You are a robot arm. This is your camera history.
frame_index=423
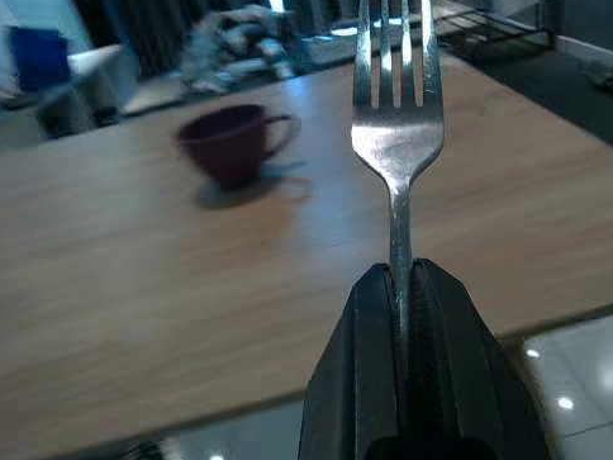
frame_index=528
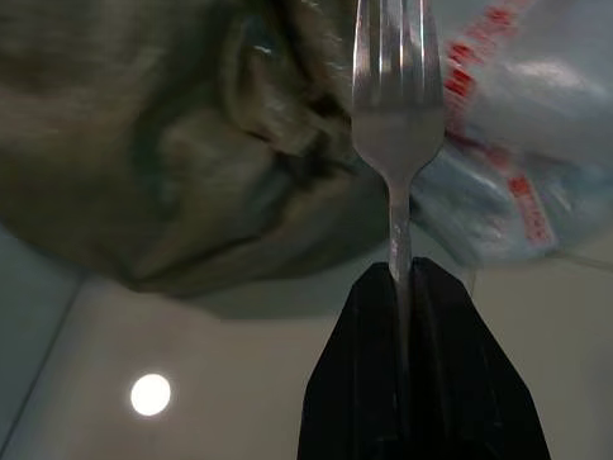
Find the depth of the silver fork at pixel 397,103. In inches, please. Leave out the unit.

5.0

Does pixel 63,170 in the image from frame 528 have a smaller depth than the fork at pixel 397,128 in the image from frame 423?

no

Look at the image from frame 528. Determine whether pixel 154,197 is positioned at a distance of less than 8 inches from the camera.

no

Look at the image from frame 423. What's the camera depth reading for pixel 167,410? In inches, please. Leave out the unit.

11.4

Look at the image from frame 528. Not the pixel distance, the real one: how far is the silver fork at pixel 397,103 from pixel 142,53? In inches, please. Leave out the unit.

13.9

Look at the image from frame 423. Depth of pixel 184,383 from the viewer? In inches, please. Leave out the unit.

12.0

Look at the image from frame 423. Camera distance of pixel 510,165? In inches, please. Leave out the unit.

16.3

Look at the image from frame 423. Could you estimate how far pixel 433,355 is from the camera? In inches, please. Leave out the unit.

3.0

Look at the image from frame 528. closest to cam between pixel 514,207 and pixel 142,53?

pixel 142,53

